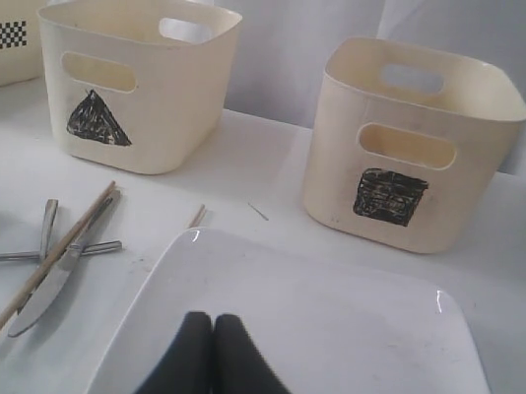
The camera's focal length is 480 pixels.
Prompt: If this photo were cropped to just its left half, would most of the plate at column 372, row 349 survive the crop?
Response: No.

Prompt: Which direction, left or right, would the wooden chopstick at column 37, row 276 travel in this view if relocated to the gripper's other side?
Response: Right.

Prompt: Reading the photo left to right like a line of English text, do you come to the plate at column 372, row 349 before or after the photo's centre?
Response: After.

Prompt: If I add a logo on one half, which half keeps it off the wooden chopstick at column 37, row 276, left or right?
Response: Right.

